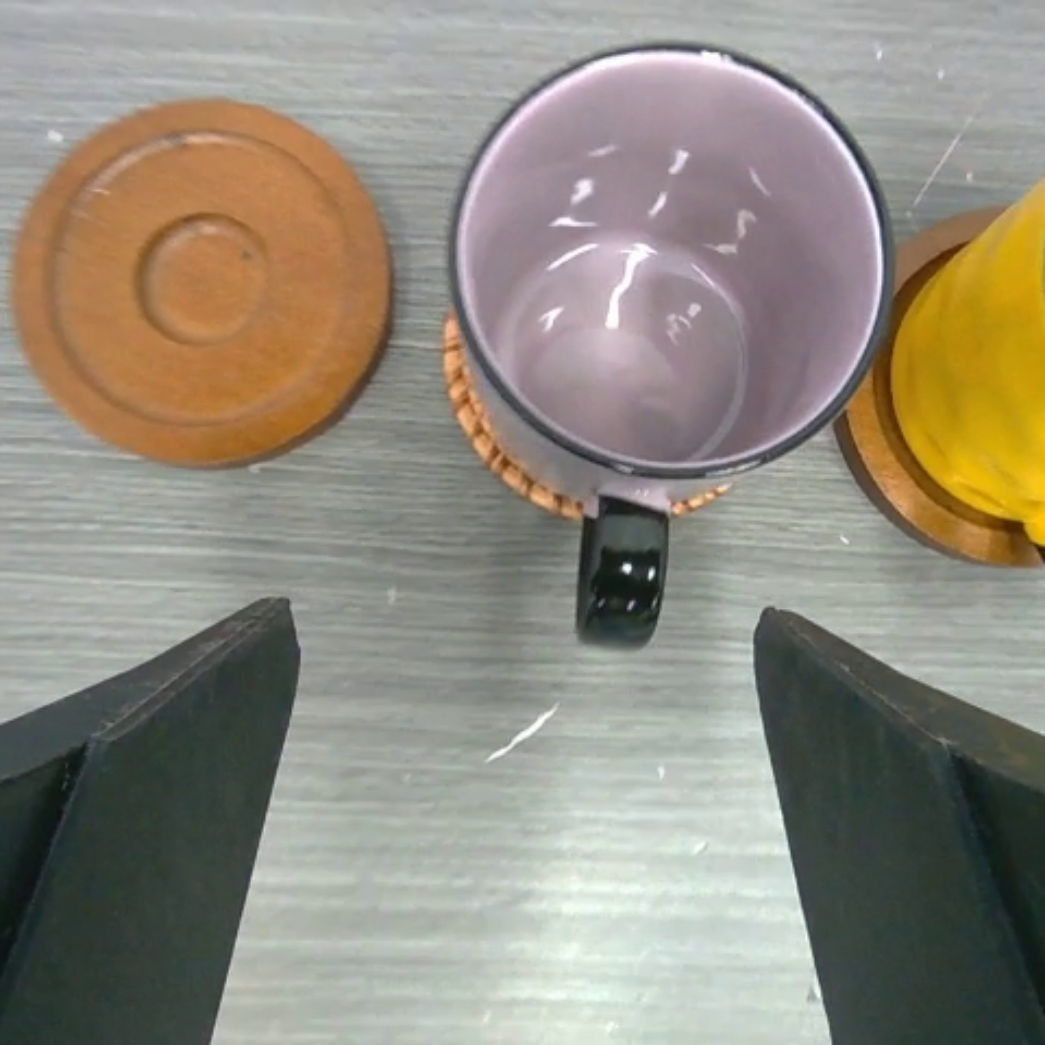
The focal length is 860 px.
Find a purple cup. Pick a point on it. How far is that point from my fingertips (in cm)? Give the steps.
Where the fingertips would meet: at (523, 623), depth ≈ 14.9 cm
Purple cup: at (673, 249), depth ≈ 24.6 cm
Forward = object depth - fingertip depth = 24.6 - 14.9 = 9.7 cm
Right of the fingertips ≈ 4.2 cm
Down from the fingertips ≈ -9.7 cm
Distance = √(forward² + right² + down²) = √(9.7² + 4.2² + (-9.7)²) = 14.3 cm
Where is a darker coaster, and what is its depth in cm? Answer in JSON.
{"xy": [887, 469], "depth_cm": 24.9}
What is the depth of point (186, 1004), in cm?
10.4
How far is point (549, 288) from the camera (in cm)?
25.4
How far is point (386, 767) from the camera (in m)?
0.25
